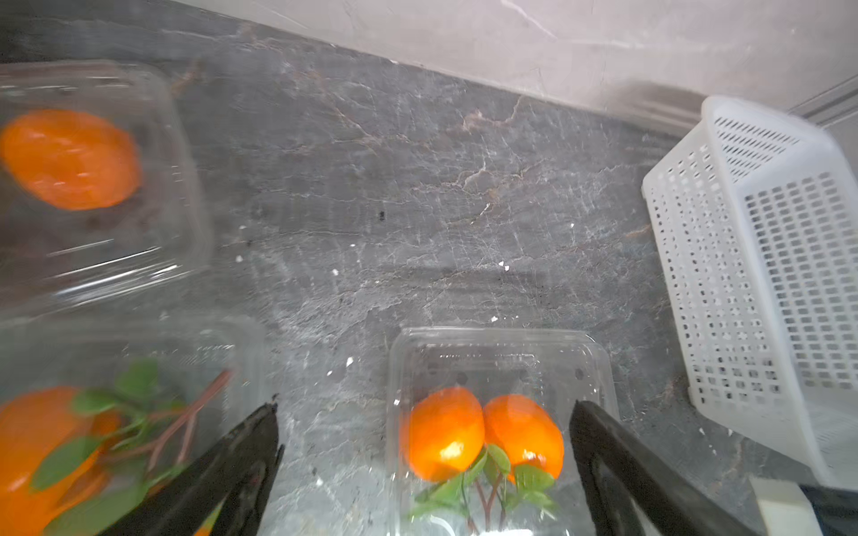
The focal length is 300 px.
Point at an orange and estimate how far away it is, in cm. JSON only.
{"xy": [442, 430], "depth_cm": 19.8}
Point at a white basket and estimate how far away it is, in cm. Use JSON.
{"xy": [752, 192], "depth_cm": 43.5}
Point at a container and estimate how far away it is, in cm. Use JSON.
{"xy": [549, 365], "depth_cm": 29.5}
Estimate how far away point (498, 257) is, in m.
0.307
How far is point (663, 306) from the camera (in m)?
0.361
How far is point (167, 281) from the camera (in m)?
0.215
